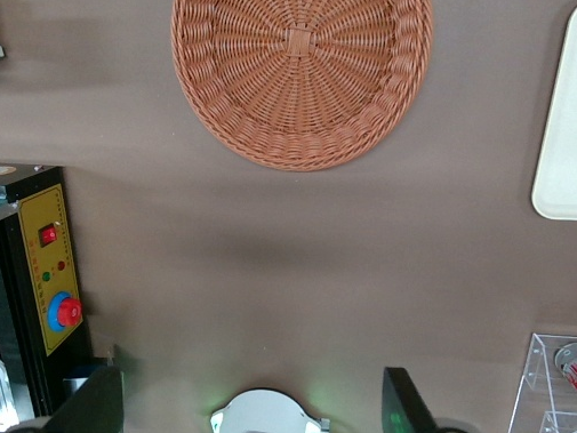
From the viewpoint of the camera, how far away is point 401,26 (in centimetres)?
51.3

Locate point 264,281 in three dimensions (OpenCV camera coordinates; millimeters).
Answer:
(-36, 98, 663)

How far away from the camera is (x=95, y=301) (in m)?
0.710

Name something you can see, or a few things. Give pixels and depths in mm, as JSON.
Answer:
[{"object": "basket", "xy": [299, 48], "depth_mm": 547}]

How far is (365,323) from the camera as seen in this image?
2.188 feet

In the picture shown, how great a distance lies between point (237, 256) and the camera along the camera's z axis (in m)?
0.655

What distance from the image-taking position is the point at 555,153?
55.6 centimetres

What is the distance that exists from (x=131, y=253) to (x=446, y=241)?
461 millimetres

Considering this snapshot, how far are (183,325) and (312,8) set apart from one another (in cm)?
49.6

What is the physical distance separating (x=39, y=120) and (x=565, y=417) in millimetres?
901

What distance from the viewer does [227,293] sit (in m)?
0.676

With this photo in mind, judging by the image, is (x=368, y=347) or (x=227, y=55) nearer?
(x=227, y=55)

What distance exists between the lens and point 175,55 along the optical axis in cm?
52.3

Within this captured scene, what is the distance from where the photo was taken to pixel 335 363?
69.6 cm

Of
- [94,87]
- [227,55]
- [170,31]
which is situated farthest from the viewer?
[94,87]

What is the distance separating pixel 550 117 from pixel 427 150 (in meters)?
0.148

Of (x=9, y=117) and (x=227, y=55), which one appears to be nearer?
(x=227, y=55)

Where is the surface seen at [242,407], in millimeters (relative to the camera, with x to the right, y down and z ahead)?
(-73, 303, 690)
